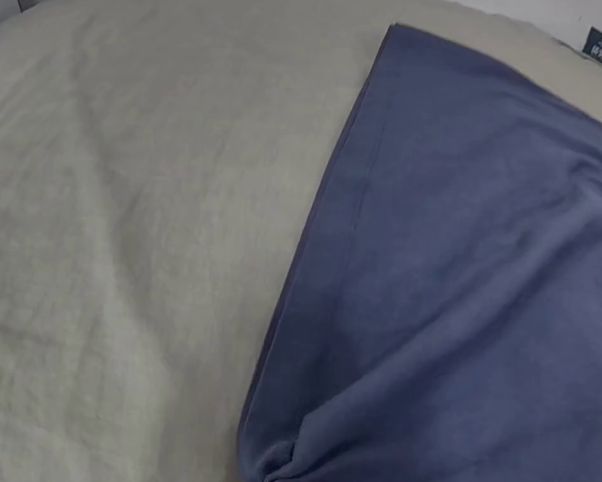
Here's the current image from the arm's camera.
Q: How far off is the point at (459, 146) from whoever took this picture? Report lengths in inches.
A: 9.2 in
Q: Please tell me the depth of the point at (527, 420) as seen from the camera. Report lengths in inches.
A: 4.9 in
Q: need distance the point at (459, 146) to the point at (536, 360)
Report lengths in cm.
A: 15.0 cm
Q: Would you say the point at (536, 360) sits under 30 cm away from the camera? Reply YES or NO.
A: YES
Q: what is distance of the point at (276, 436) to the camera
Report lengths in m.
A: 0.109 m
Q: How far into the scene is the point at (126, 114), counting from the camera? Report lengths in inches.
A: 9.2 in
